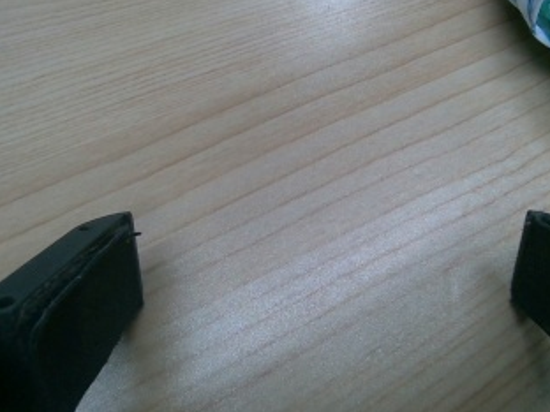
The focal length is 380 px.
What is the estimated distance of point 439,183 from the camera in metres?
0.108

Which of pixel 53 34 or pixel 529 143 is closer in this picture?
pixel 529 143

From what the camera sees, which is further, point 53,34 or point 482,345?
point 53,34

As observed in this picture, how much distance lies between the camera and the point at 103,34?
0.460 feet

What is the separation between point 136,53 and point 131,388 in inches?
4.23

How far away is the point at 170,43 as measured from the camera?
137 mm

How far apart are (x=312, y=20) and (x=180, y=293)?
0.107m

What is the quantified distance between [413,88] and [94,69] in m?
0.108

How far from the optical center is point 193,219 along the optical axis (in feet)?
0.350

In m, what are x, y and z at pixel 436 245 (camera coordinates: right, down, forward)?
(0.043, 0.011, 0.101)

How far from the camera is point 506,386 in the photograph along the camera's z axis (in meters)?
0.086

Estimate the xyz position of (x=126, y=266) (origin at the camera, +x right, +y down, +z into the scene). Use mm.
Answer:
(-31, 12, 79)

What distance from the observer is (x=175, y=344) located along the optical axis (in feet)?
0.304

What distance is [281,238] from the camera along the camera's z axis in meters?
0.103

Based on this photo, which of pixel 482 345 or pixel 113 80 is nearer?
pixel 482 345

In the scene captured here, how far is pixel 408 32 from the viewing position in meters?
0.135

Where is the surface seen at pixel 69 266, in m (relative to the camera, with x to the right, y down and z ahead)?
(-0.034, 0.010, 0.064)

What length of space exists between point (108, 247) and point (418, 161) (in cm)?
8.6

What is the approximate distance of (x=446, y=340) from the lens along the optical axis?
0.296 ft

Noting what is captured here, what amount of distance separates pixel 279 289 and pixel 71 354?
1.91 inches

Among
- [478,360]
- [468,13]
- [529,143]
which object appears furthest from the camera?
[468,13]

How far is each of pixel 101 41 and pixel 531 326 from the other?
160mm

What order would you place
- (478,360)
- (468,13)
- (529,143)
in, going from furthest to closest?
(468,13) → (529,143) → (478,360)
